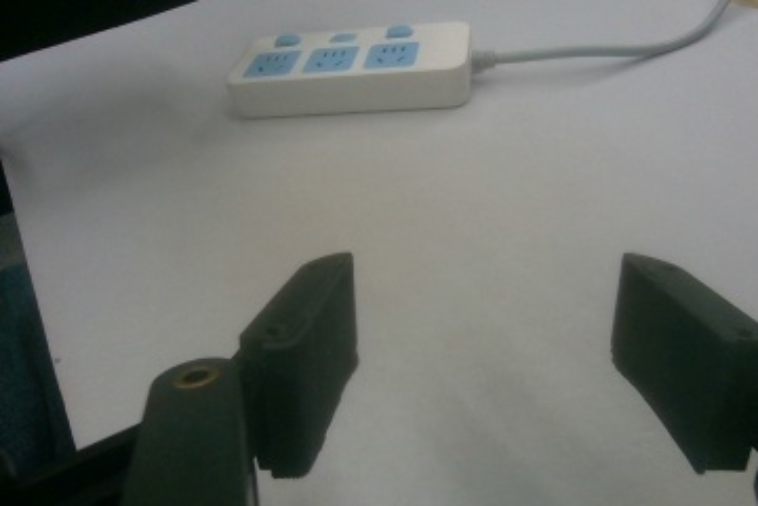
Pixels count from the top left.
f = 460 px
Q1. How far does the power strip at 394,68 extend at its longest?
A1. Maybe 16.2 centimeters.

Q2. What's the camera depth reading for the power strip at 394,68?
A2. Around 28.6 centimeters.

